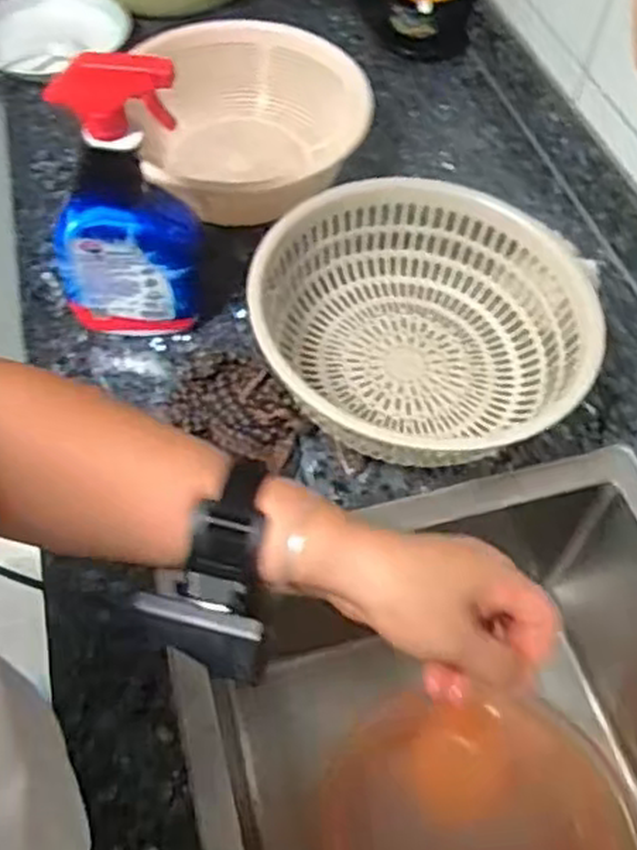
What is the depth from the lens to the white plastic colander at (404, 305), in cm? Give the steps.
Edge pixels: (249, 321), (606, 321)
Real size across the line of sight ~ 30.7 cm
Size in the image = 606 - 249 = 357 px
Focal length ~ 810 px
Distance from the camera = focal length * real size / size in the image = 810 * 30.7 / 357 = 69.7 cm
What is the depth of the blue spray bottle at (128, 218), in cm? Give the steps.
Edge pixels: (115, 53), (133, 336)
Real size across the line of sight ~ 23.2 cm
Size in the image = sqrt((133 - 115)**2 + (336 - 53)**2) = 284 px
Distance from the camera = focal length * real size / size in the image = 810 * 23.2 / 284 = 66.2 cm
